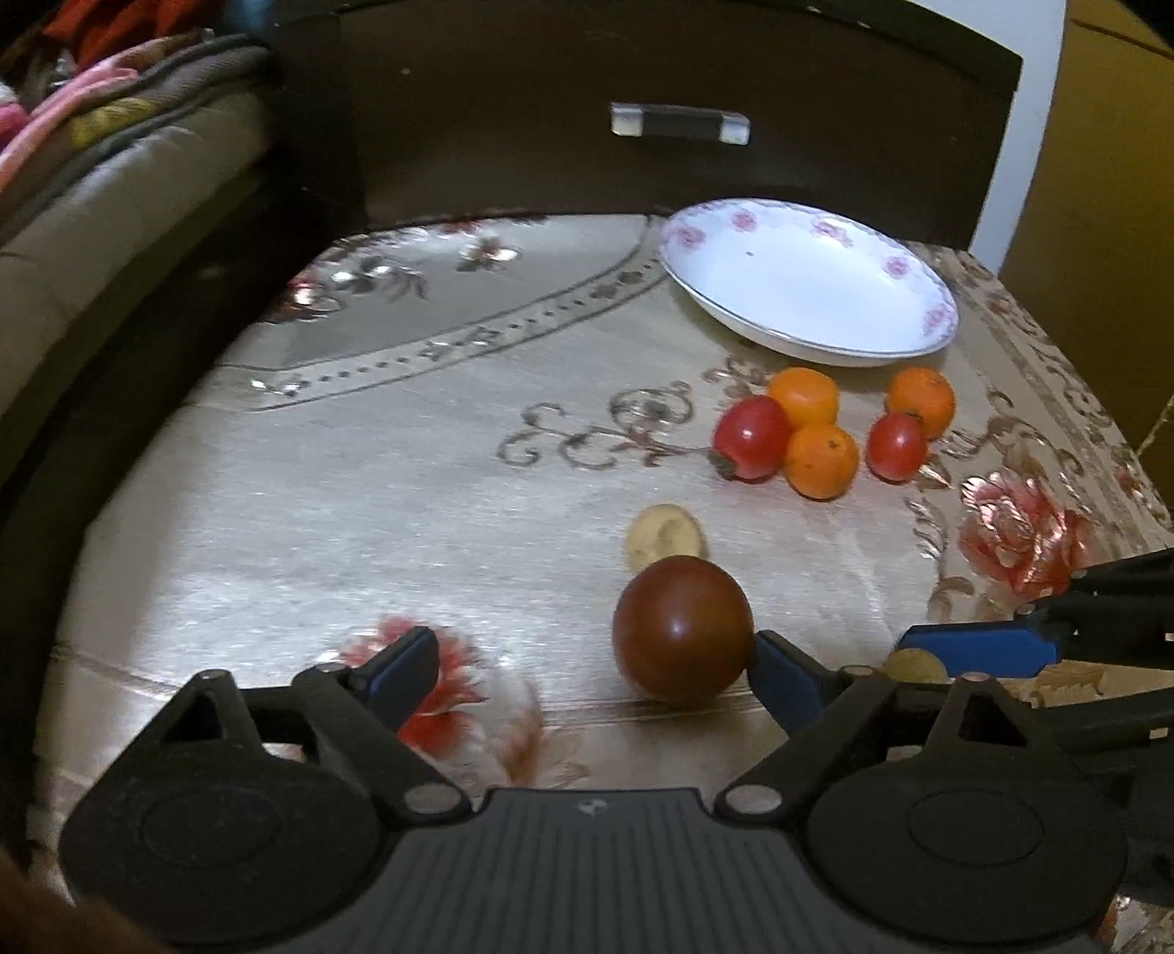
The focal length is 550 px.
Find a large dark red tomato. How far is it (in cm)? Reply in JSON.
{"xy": [682, 624], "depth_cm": 12.7}
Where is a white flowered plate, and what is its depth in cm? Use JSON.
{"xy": [800, 279], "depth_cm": 31.0}
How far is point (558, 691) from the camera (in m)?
0.162
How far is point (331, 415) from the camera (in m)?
0.233
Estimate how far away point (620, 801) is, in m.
0.061
